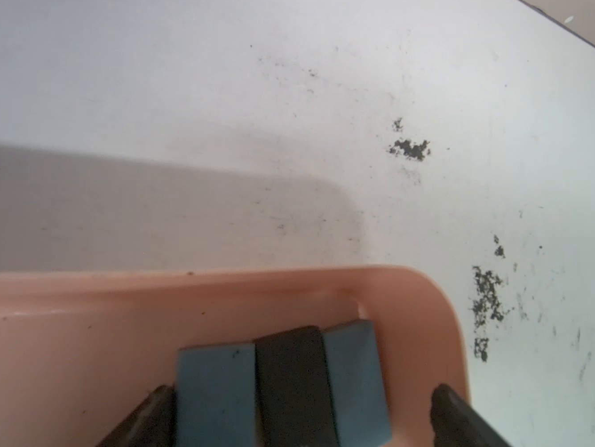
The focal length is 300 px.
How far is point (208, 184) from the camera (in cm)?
11.5
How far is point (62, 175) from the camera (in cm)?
9.7
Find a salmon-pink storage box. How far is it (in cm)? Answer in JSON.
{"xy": [21, 362], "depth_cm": 8.3}
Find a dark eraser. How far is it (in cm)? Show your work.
Location: (296, 410)
Opposite edges: (260, 412), (330, 402)
Apparent size = sqrt((330 - 260)^2 + (412 - 402)^2) = 71 px
True size: about 2.6 cm
Distance from the camera = focal length * true size / apparent size = 300 * 2.6 / 71 = 11.0 cm
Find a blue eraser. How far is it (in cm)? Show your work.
Location: (216, 379)
Opposite edges: (176, 421), (255, 422)
Apparent size = sqrt((255 - 176)^2 + (422 - 421)^2) = 79 px
True size: about 2.4 cm
Distance from the camera = focal length * true size / apparent size = 300 * 2.4 / 79 = 9.1 cm
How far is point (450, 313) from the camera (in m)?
0.102
